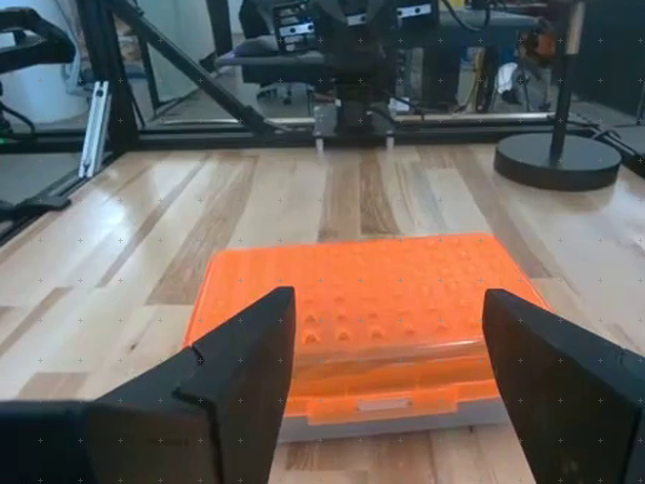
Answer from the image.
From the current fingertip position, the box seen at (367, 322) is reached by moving 0 millimeters to the left, 86 millimeters down and 128 millimeters forward.
